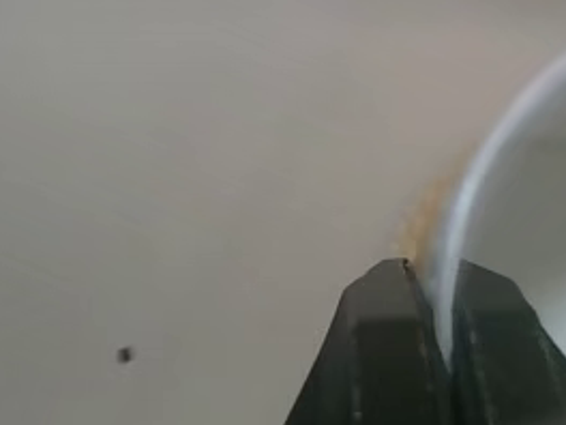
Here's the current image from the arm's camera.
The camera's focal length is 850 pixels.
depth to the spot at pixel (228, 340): 16.3 cm
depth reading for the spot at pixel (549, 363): 7.1 cm
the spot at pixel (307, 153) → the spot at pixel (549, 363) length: 9.4 cm
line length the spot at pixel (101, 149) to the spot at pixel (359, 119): 4.8 cm
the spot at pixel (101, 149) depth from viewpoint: 15.8 cm
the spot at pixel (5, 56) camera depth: 15.5 cm
